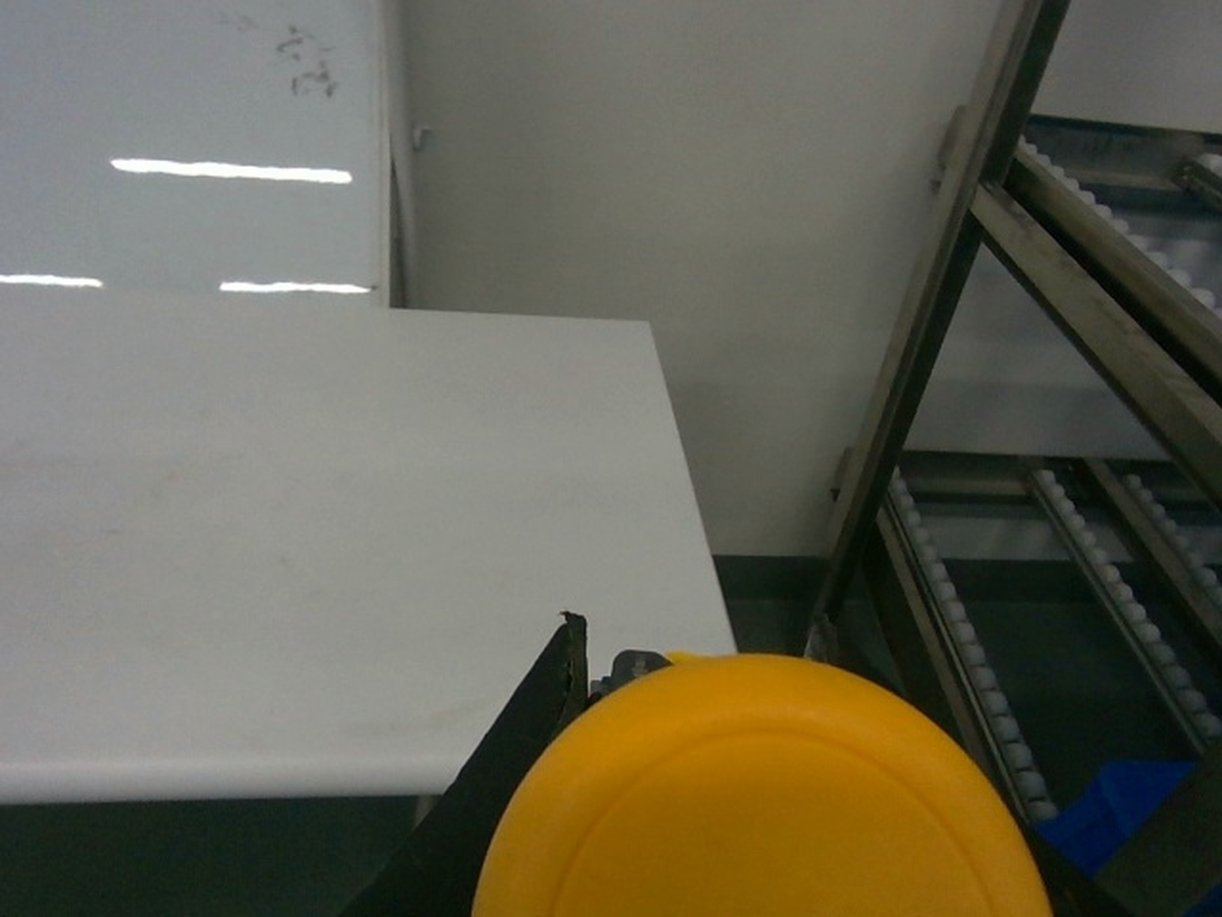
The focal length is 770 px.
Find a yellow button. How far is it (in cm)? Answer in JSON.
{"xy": [764, 805], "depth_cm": 6.0}
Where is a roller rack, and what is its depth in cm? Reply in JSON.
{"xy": [1096, 314], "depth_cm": 68.9}
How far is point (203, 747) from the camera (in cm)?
35.4
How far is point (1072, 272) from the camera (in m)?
0.735
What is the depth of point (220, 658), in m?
0.393
